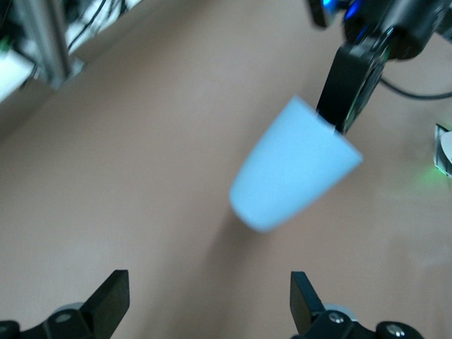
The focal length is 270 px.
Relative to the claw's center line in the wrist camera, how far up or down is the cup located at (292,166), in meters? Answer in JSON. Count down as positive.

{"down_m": -0.059}

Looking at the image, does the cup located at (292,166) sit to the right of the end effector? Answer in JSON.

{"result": true}

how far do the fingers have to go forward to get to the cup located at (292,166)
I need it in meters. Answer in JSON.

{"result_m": 0.107}

